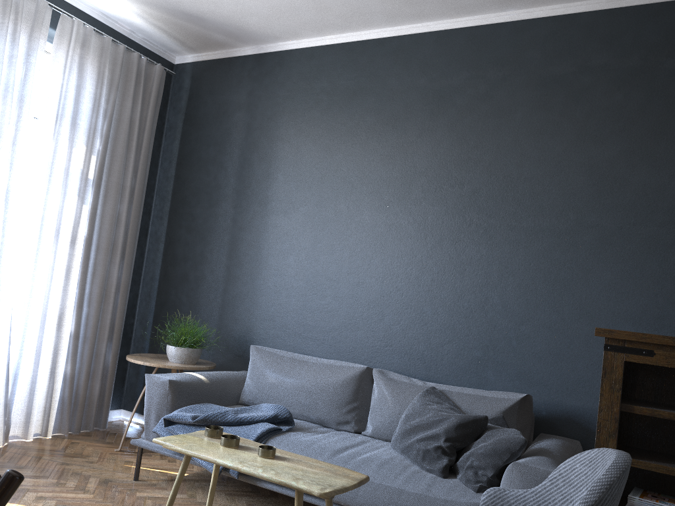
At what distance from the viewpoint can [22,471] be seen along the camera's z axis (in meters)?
3.20

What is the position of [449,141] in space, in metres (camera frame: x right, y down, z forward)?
(0.69, -0.75, 3.61)

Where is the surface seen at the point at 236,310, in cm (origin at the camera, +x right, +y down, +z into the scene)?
(-73, 35, 424)

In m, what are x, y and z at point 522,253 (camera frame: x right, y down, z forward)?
(1.05, -0.05, 3.31)

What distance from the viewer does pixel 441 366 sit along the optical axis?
3454mm

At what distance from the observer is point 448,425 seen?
2674 mm

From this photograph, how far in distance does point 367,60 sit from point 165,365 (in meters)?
2.42

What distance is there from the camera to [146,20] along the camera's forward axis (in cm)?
426

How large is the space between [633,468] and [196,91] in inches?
157

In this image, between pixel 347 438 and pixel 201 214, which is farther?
pixel 201 214

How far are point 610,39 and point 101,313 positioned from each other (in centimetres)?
373

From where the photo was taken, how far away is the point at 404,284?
3.64 metres

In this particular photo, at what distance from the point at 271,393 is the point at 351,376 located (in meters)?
0.52

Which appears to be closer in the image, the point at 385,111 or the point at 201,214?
the point at 385,111

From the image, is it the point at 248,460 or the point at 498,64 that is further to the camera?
the point at 498,64

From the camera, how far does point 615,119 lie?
3.16m

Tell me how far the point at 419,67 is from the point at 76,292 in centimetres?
276

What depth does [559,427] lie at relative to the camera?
310 centimetres

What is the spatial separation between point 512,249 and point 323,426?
58.9 inches

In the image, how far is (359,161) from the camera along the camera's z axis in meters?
3.90

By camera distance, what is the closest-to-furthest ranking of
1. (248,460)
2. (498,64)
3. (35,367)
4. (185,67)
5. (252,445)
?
(248,460)
(252,445)
(498,64)
(35,367)
(185,67)

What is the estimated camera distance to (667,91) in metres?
3.06

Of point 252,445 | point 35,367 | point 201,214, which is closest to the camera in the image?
point 252,445
